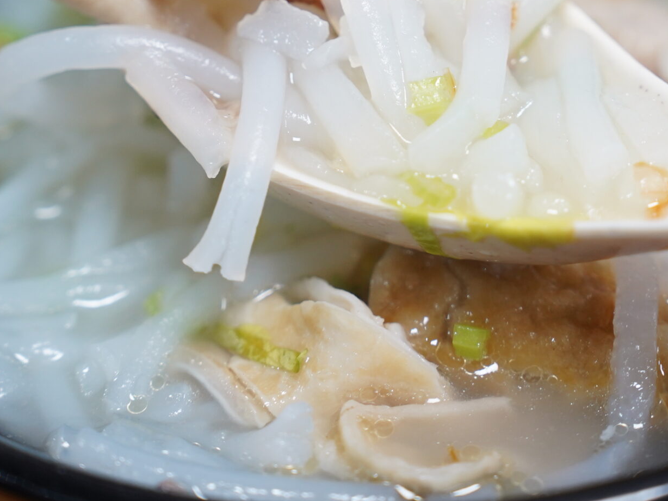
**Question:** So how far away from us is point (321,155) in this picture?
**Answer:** About 0.182 m.

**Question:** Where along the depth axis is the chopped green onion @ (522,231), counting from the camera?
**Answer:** About 0.170 m.

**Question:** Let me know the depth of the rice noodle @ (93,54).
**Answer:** About 0.185 m.

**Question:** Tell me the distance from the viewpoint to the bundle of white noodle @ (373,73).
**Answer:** About 0.178 m.

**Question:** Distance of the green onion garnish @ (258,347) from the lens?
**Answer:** About 0.189 m.

